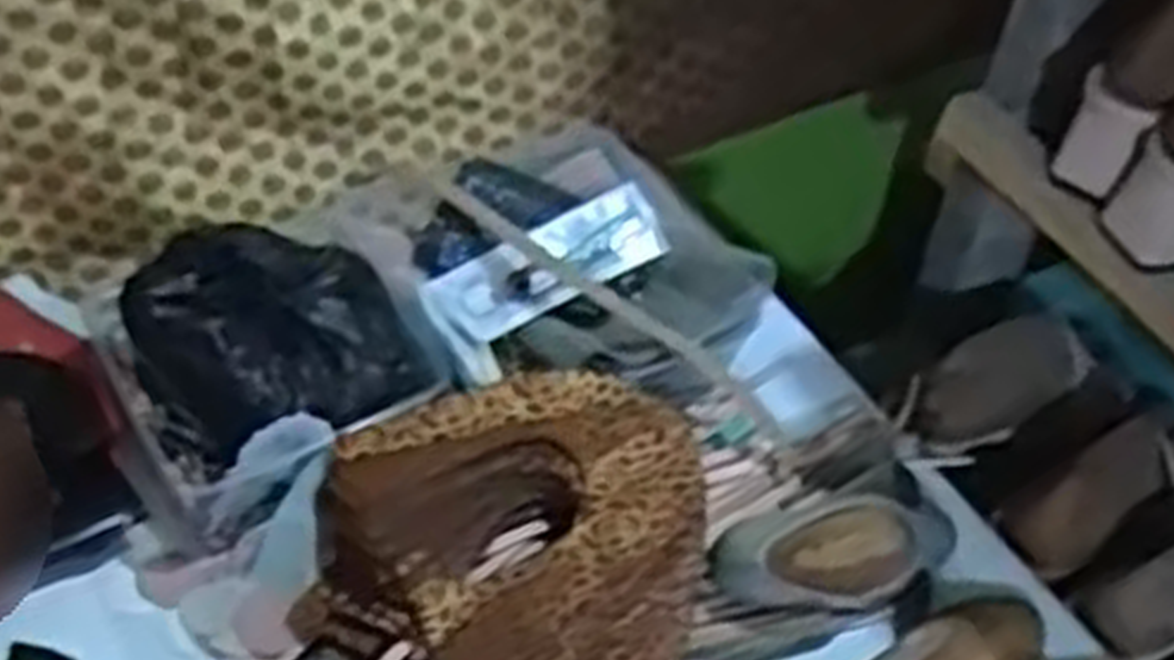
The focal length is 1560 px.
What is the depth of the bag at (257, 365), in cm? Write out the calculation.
Opposite edges: (138, 386), (384, 281)
True size ≈ 14.1 cm
Apparent size = √((384 − 138)² + (386 − 281)²) = 267 px
Distance from the camera = focal length × true size ÷ apparent size = 1560 × 14.1 ÷ 267 = 82.4 cm
